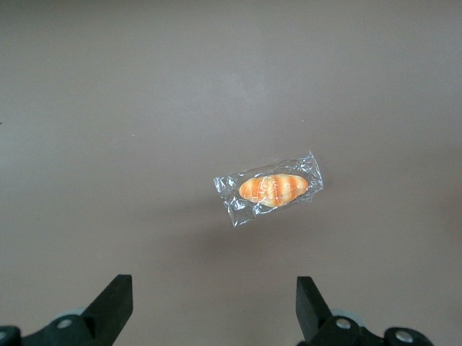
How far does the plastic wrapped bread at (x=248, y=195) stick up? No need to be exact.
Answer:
34 millimetres
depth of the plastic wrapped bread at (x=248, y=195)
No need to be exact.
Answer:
559 millimetres
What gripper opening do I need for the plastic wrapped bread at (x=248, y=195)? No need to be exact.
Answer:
85 millimetres
